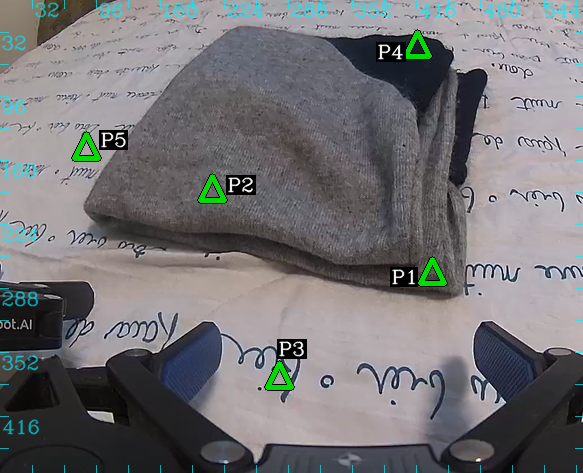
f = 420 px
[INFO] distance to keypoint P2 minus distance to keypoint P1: 35 mm
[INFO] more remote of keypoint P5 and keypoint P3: Keypoint P5
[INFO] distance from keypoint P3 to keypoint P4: 278 mm
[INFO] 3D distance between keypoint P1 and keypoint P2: 114 mm
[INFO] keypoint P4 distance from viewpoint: 310 mm
